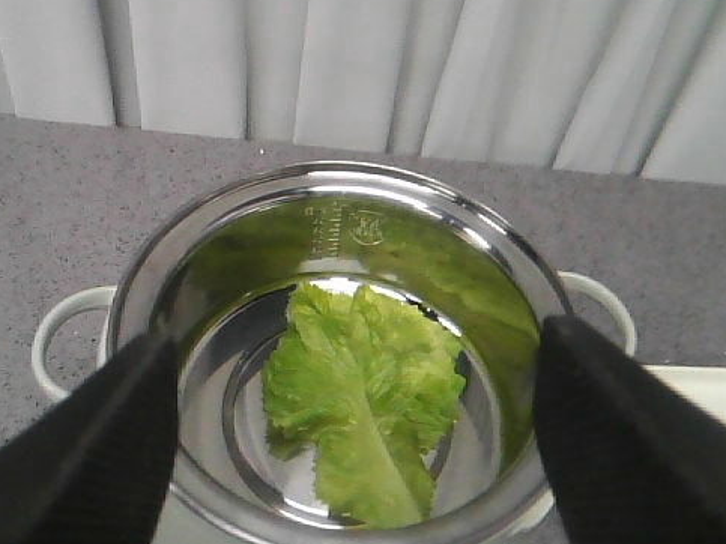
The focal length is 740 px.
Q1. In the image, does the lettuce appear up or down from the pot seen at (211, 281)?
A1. Down

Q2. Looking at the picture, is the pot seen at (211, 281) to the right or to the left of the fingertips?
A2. Left

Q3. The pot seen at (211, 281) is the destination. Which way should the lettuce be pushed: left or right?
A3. Left

